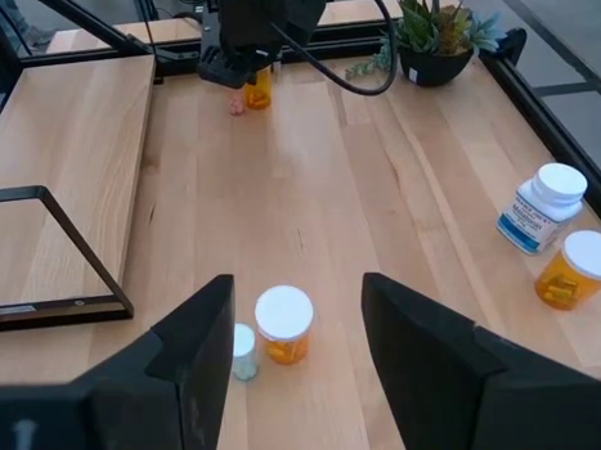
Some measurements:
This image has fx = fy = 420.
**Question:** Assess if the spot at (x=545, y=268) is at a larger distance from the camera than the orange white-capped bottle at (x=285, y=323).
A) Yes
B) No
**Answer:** A

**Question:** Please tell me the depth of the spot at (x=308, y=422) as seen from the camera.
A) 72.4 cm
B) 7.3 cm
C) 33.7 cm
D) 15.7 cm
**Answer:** C

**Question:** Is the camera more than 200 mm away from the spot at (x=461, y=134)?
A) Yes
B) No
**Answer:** A

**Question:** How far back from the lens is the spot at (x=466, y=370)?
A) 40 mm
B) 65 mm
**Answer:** B

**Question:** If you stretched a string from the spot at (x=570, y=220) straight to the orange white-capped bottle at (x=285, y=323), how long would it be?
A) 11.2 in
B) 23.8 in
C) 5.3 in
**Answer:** A

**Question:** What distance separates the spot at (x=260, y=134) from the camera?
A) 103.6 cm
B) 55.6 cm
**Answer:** B

